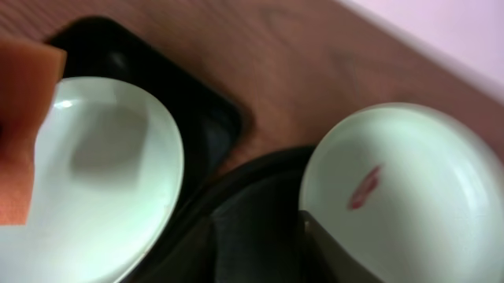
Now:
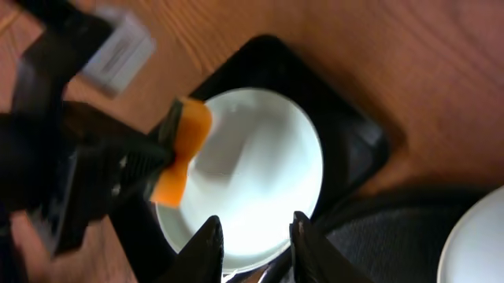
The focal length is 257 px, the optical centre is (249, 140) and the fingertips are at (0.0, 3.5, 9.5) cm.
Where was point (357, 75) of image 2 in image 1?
[202, 66]
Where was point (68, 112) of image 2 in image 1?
out of view
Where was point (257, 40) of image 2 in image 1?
[85, 21]
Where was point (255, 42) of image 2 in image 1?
[82, 24]
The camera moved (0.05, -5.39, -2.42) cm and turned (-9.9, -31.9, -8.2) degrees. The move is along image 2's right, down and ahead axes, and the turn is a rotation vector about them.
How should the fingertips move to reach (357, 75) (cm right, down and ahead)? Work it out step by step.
In image 1: (202, 66)
Lens distortion: small
Without the rotation = (202, 66) rotated by (9.9, 31.9, 8.2) degrees = (369, 11)
Disparity in y = 11 - 75 = -64 px
Pixels from centre = 11 - 140 = -129 px
Depth = (focal length * move down - pixels from centre * move ahead) / disparity = (257 * (-5.39) - (-129) * (-2.42)) / (-64) = (-1385.23 - 312.18) / (-64) = -1697.41 / (-64) = 26.5 cm
Right of the camera = (x - centre x) * depth / focal length = (357 - 249) * 26.5 / 257 = 11.1 cm
Down from the camera = (y - centre y) * depth / focal length = (75 - 140) * 26.5 / 257 = -6.7 cm
Offset = (right, down, depth) - fingertips = (11.1, -6.7, 26.5) - (0.0, 3.5, 9.5) = (11.1, -10.2, 17.0) cm
Between the fingers? no
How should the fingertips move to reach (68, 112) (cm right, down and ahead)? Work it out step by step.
In image 1: out of view, so can't triangulate
Estimated depth ≈ 15.6 cm
Right of the camera ≈ -11.2 cm
Down from the camera ≈ -1.8 cm
Offset = (right, down, depth) - fingertips = (-11.2, -1.8, 15.6) - (0.0, 3.5, 9.5) = (-11.2, -5.3, 6.1) cm
Between the fingers? no
